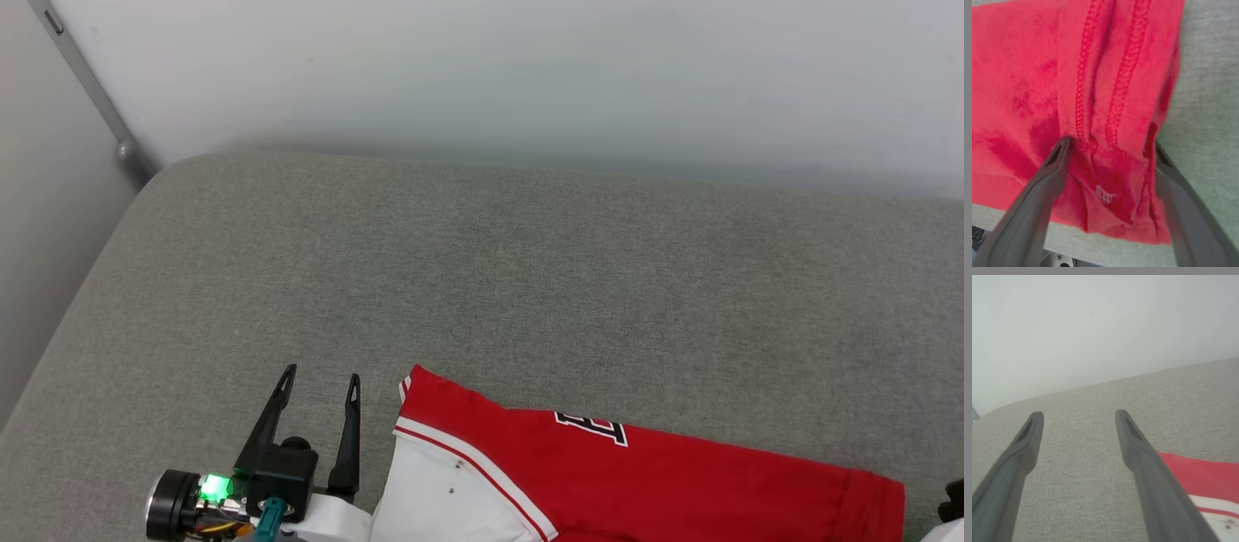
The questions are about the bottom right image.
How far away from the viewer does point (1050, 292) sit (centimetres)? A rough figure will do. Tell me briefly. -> From the lens, point (1050, 292) is about 51 cm away.
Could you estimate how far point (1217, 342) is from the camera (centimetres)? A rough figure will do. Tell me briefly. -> In camera coordinates, point (1217, 342) has a depth of 62 cm.
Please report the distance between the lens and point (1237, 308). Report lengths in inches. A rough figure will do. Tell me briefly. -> The range from the camera to point (1237, 308) is 22 in.
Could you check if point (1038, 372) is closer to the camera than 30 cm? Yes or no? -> no
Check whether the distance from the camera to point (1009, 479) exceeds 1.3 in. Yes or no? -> yes
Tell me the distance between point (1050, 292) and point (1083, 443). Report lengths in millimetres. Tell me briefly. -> Measured in 3D, the distance from point (1050, 292) to point (1083, 443) is 473 mm.
